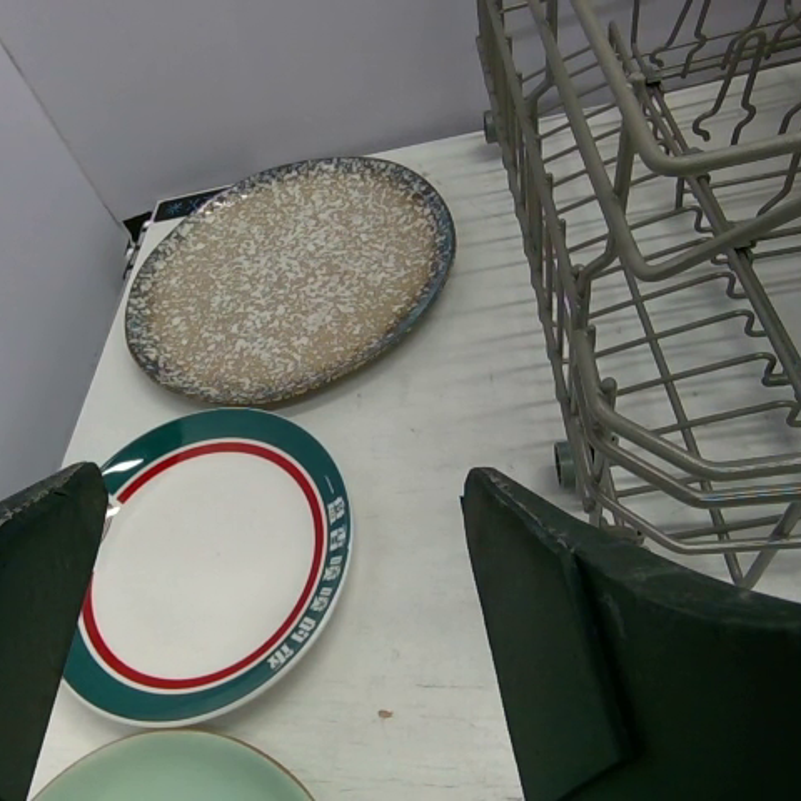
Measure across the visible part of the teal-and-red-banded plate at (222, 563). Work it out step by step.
Actual size: about 19.4 cm
Opposite edges: (186, 723), (246, 409)
Apparent size = sqrt((246 - 186)^2 + (723 - 409)^2) = 320 px
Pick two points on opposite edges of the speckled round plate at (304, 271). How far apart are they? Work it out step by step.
Actual size: about 27.0 cm
Opposite edges: (140, 365), (437, 195)
Apparent size = sqrt((437 - 140)^2 + (365 - 195)^2) = 342 px
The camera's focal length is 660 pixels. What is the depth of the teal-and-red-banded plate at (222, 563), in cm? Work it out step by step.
Distance = focal length * actual size / apparent size = 660 * 19.4 / 320 = 40.0 cm
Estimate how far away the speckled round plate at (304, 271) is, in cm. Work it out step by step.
Distance = focal length * actual size / apparent size = 660 * 27.0 / 342 = 52.1 cm
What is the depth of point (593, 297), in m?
0.422
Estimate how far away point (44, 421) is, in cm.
53.6
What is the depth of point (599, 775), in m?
0.081
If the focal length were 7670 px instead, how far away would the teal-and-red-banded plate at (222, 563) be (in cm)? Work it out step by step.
Distance = focal length * actual size / apparent size = 7670 * 19.4 / 320 = 465.0 cm
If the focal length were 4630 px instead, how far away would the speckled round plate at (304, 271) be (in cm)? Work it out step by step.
Distance = focal length * actual size / apparent size = 4630 * 27.0 / 342 = 365.5 cm
